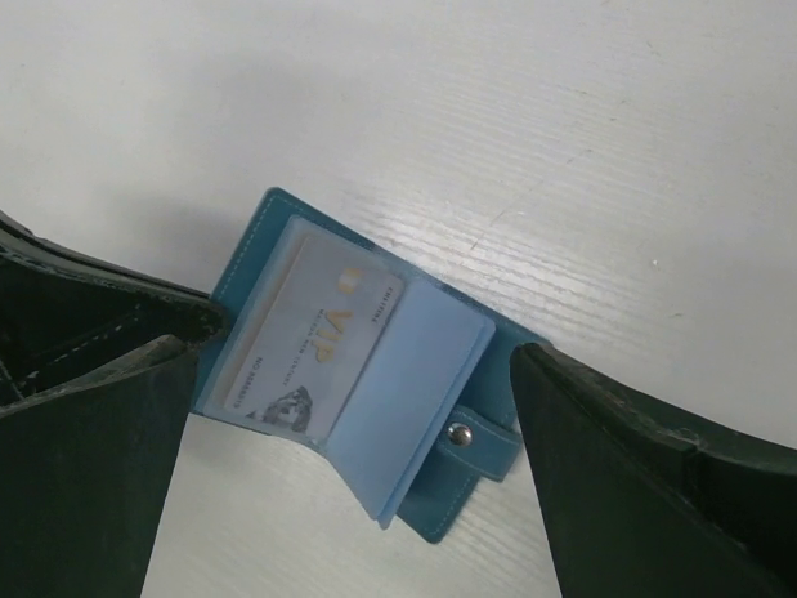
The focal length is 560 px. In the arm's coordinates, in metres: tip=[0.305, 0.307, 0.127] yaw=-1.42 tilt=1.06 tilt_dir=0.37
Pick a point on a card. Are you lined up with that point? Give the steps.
Card: pixel (314, 347)
Where the gripper would land if lowered straight down: (428, 359)
Offset right in the picture ≈ -0.050 m
Offset up in the picture ≈ 0.005 m
Picture right, in the arm's axes = (cos(yaw), sin(yaw)) = (cos(-1.42), sin(-1.42)) = (0.150, -0.989)
Picture up, in the arm's axes = (-sin(yaw), cos(yaw)) = (0.989, 0.150)
Move = offset right · picture right + offset up · picture up = -0.050 · (0.150, -0.989) + 0.005 · (0.989, 0.150) = (-0.003, 0.050) m
New position = tip + move = (0.305, 0.307) + (-0.003, 0.050) = (0.302, 0.357) m
Length of the move = √((-0.003)² + 0.050²) = 0.050 m
Lined up (within 0.02 m)? 0.050 ≥ 0.02, so no
